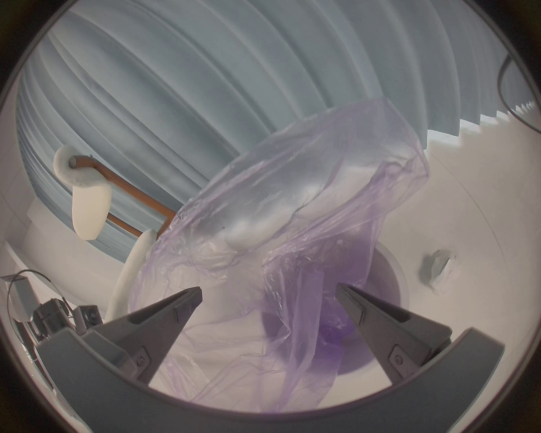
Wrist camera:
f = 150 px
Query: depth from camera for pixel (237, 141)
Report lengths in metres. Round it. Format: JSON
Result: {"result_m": 0.38}
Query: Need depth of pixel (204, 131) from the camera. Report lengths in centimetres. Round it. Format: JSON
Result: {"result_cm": 40}
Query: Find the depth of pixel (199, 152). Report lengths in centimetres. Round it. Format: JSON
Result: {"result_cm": 41}
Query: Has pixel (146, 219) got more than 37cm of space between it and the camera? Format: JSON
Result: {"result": true}
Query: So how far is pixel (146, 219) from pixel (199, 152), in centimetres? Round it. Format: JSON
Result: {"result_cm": 77}
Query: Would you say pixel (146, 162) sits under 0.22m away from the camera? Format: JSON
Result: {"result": false}
